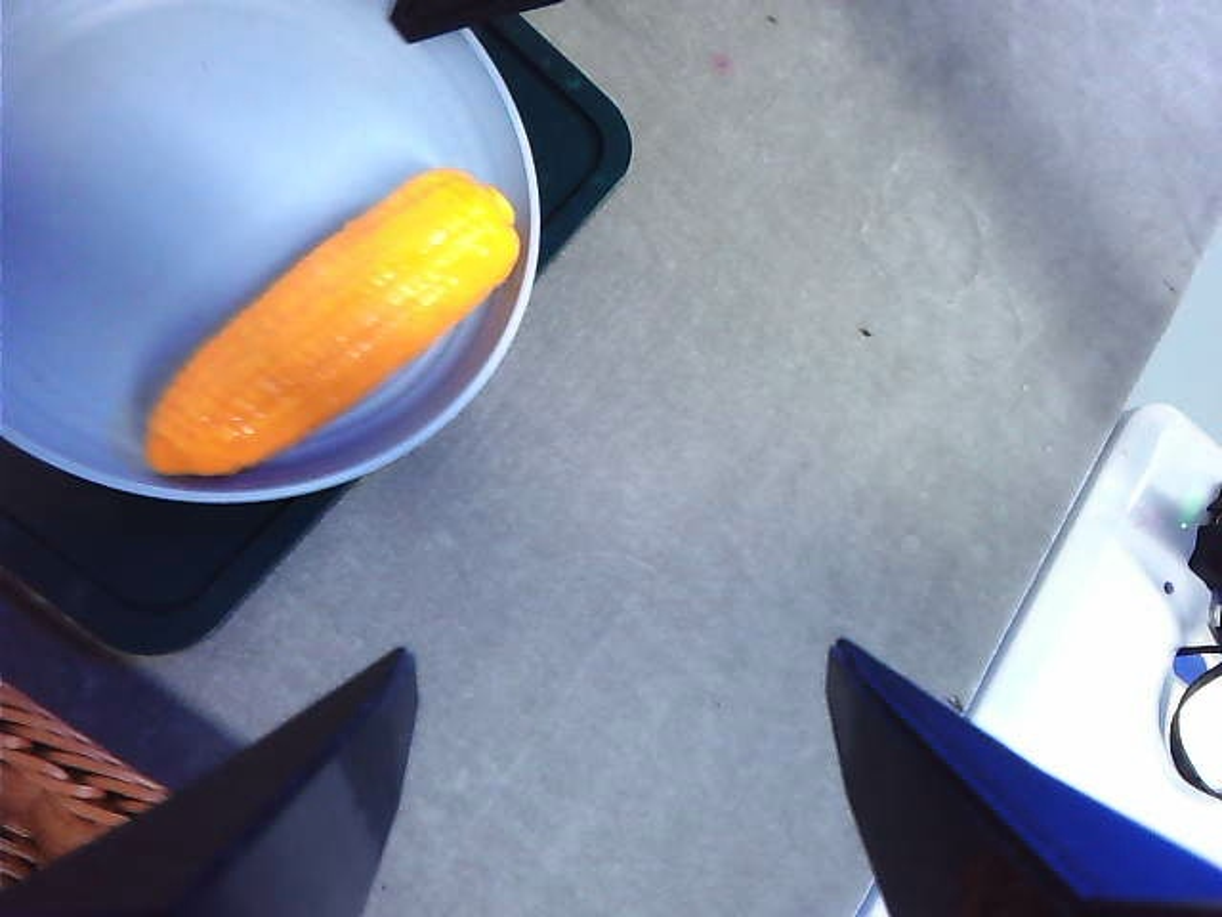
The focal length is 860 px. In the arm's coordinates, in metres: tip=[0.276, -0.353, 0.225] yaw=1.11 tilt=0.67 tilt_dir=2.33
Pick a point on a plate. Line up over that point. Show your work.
Plate: at (115, 155)
Going straight down, the gripper lands at: (486, 683)
Offset right in the picture ≈ -0.130 m
Offset up in the picture ≈ 0.167 m
Picture right, in the arm's axes = (cos(yaw), sin(yaw)) = (cos(1.11), sin(1.11)) = (0.445, 0.896)
Picture up, in the arm's axes = (-sin(yaw), cos(yaw)) = (-0.896, 0.445)
Move = offset right · picture right + offset up · picture up = -0.130 · (0.445, 0.896) + 0.167 · (-0.896, 0.445) = (-0.207, -0.042) m
New position = tip + move = (0.276, -0.353) + (-0.207, -0.042) = (0.069, -0.395) m
Distance to move = √((-0.207)² + (-0.042)²) = 0.211 m
Lined up to begin with (within 0.02 m)? 0.211 ≥ 0.02, so no
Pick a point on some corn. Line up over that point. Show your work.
Corn: at (335, 321)
Going straight down, the gripper lands at: (486, 683)
Offset right in the picture ≈ -0.055 m
Offset up in the picture ≈ 0.104 m
Picture right, in the arm's axes = (cos(yaw), sin(yaw)) = (cos(1.11), sin(1.11)) = (0.445, 0.896)
Picture up, in the arm's axes = (-sin(yaw), cos(yaw)) = (-0.896, 0.445)
Move = offset right · picture right + offset up · picture up = -0.055 · (0.445, 0.896) + 0.104 · (-0.896, 0.445) = (-0.118, -0.003) m
New position = tip + move = (0.276, -0.353) + (-0.118, -0.003) = (0.158, -0.356) m
Distance to move = √((-0.118)² + (-0.003)²) = 0.118 m
Lined up to begin with (within 0.02 m)? 0.118 ≥ 0.02, so no
